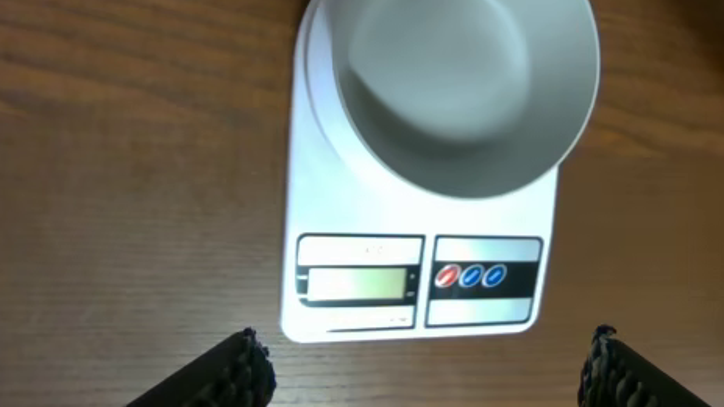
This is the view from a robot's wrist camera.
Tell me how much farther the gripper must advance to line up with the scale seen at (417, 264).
16.2 centimetres
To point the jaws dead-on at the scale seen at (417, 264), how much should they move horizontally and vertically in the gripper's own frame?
left: 0.7 centimetres / down: 8.8 centimetres
